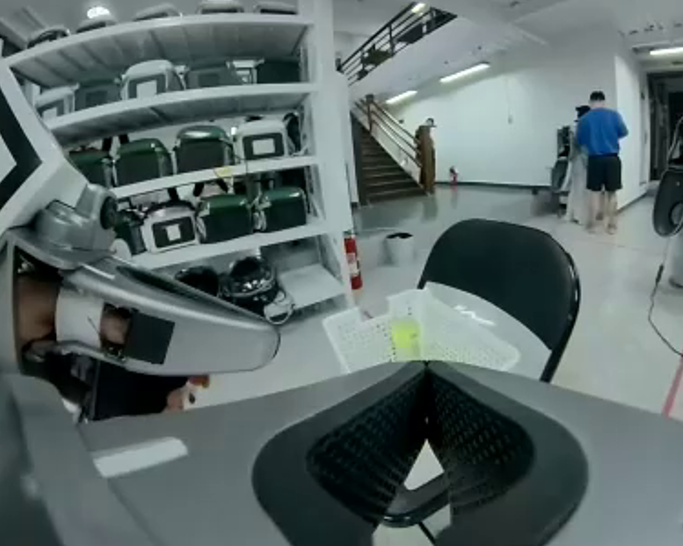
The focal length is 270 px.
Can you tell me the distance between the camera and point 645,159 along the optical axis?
266.7cm

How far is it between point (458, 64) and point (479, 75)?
1.607ft

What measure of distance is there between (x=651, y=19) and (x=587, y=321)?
4288 millimetres

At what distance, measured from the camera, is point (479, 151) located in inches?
174.61

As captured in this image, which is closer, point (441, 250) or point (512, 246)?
point (512, 246)

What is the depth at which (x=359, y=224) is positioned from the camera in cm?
339.6

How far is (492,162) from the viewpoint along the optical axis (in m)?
4.25

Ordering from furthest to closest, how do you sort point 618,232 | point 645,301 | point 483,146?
point 483,146 > point 618,232 > point 645,301

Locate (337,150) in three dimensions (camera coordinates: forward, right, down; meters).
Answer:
(1.951, -0.060, -0.899)

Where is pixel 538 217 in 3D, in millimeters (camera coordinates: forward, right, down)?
(3016, 2613, -694)

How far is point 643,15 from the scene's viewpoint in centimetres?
108.8

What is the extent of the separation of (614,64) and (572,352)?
391.8 cm

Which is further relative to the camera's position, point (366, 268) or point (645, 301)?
point (366, 268)

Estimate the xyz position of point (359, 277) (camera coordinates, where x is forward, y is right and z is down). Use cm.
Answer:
(218.2, 13.8, 3.7)

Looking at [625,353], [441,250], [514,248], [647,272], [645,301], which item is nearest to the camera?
[514,248]

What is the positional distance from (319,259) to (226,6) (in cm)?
191.7

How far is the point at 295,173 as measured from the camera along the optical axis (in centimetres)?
220.2

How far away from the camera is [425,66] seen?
4213 mm

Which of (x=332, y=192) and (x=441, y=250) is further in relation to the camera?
(x=332, y=192)

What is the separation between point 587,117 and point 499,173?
92.96 inches

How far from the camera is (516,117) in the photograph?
3.46 m

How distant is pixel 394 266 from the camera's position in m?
2.46

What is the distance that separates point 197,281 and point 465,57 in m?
5.26
